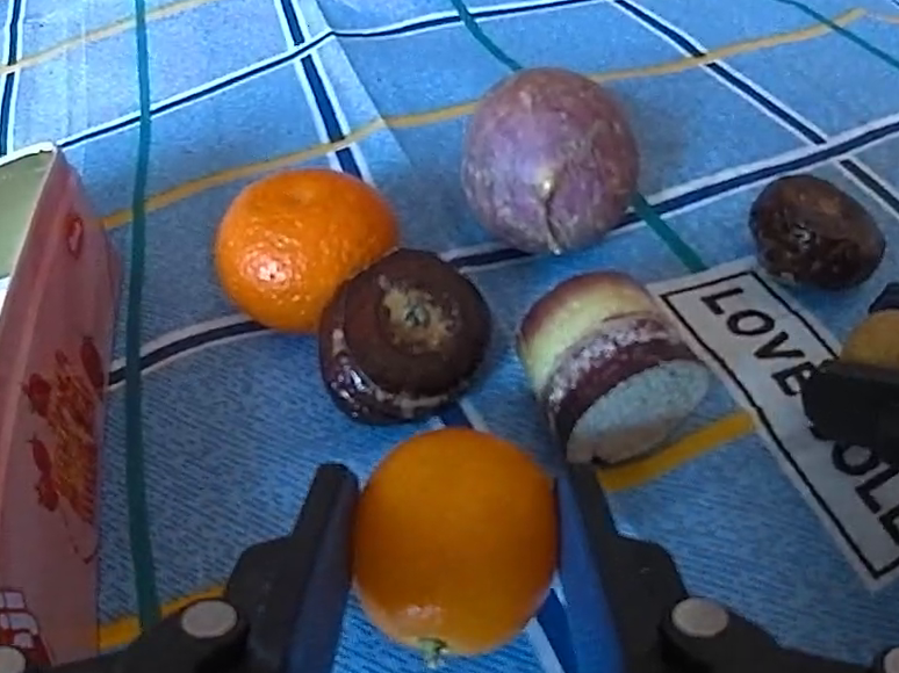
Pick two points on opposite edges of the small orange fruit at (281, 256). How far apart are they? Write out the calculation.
True size ≈ 4.4 cm
Endpoints: (235, 304), (357, 179)
Size in pixels = √((357 − 235)² + (304 − 179)²) = 175 px
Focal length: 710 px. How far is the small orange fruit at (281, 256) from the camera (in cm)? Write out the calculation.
Depth = focal length × true size ÷ size in pixels = 710 × 4.4 ÷ 175 = 17.9 cm
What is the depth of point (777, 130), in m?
0.229
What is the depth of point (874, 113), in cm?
23.0
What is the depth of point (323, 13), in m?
0.317
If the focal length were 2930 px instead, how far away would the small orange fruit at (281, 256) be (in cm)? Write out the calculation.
Depth = focal length × true size ÷ size in pixels = 2930 × 4.4 ÷ 175 = 73.7 cm
